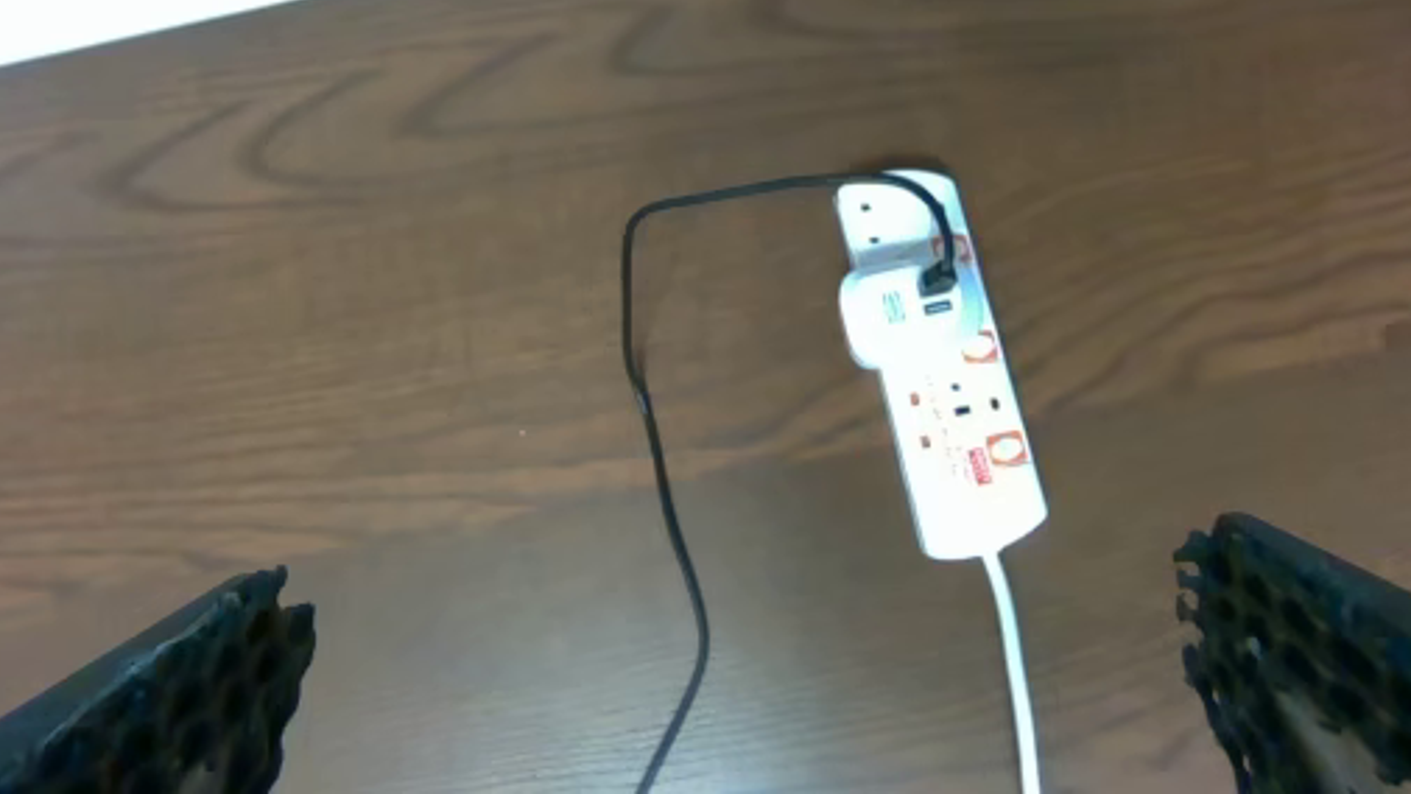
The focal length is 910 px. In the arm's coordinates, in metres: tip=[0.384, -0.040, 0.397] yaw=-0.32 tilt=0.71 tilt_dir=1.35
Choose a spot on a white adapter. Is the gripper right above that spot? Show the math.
White adapter: pixel (923, 336)
Going straight down, the gripper lands at: (774, 563)
Offset right in the image ≈ 0.075 m
Offset up in the image ≈ 0.107 m
Image right, in the arm's axes = (cos(yaw), sin(yaw)) = (cos(-0.32), sin(-0.32)) = (0.949, -0.315)
Image up, in the arm's axes = (-sin(yaw), cos(yaw)) = (0.315, 0.949)
Move = offset right × image right + offset up × image up = 0.075 × (0.949, -0.315) + 0.107 × (0.315, 0.949) = (0.105, 0.078) m
New position = tip + move = (0.384, -0.040) + (0.105, 0.078) = (0.489, 0.038) m
Distance to move = √(0.105² + 0.078²) = 0.131 m
Lined up (within 0.02 m)? 0.131 ≥ 0.02, so no
